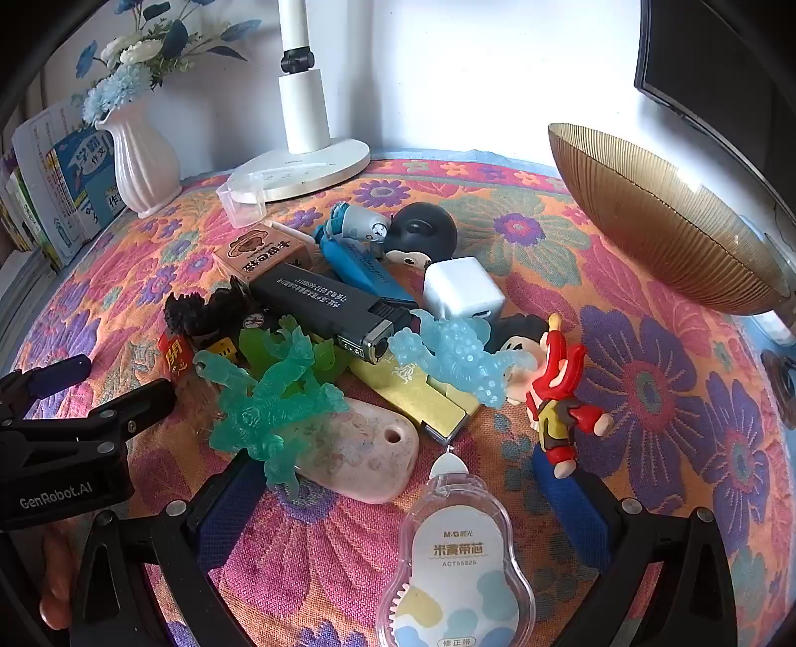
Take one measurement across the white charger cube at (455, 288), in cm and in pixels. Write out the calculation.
True size ≈ 3.4 cm
Endpoints: (423, 286), (501, 291)
Size in the image = √((501 − 423)² + (291 − 286)²) = 78 px
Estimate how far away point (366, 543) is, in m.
0.087
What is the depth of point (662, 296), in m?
0.159
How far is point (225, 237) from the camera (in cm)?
20.2
